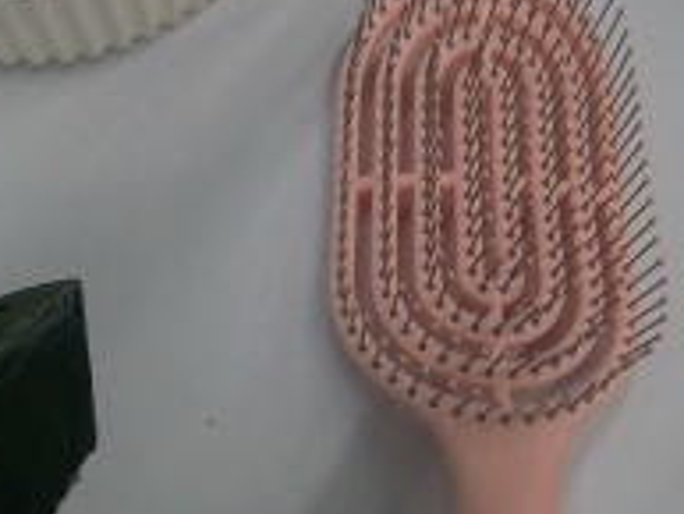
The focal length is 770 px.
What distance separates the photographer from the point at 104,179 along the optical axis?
0.639ft

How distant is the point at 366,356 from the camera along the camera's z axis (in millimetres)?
165

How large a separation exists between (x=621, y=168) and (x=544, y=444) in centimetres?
8.3

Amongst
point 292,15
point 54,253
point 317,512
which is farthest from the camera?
point 292,15

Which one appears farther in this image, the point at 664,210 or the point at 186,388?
the point at 664,210

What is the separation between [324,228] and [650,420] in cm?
9.0

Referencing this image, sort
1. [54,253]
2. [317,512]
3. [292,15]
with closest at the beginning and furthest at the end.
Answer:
[317,512]
[54,253]
[292,15]

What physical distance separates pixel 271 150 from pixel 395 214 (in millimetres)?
40

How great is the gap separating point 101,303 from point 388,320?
0.225 ft

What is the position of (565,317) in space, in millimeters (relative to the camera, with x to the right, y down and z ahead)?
(50, 14, 172)

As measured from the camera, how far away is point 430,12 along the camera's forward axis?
198mm

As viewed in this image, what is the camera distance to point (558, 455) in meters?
0.151

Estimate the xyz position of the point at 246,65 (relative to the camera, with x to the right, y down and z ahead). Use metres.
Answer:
(-0.026, -0.052, 0.209)

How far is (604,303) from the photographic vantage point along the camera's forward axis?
0.174 metres

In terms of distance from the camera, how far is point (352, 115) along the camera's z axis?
19.5 cm

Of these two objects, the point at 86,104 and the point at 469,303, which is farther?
the point at 86,104

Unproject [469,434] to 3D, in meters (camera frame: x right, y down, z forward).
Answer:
(0.025, 0.035, 0.151)

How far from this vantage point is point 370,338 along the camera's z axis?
0.168 meters

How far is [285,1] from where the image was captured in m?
0.218

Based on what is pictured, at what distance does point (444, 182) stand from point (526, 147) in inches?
0.92

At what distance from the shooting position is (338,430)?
0.173 metres

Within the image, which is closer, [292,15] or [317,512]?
[317,512]
